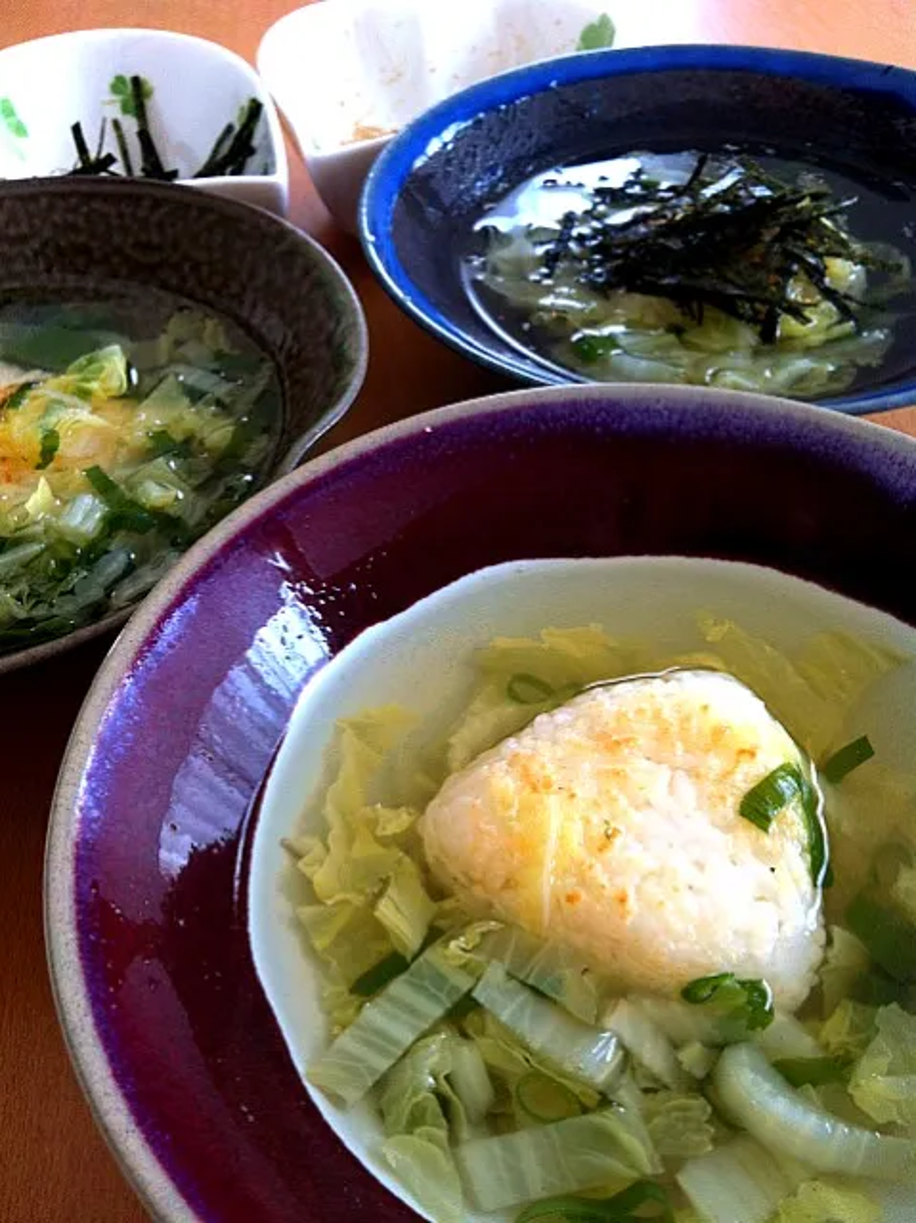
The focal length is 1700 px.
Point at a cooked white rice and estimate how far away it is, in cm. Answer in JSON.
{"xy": [639, 836], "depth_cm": 31.6}
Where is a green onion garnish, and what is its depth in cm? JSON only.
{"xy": [779, 801], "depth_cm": 32.0}
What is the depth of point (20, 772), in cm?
38.2
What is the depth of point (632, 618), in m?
0.364
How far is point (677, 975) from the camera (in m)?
0.309
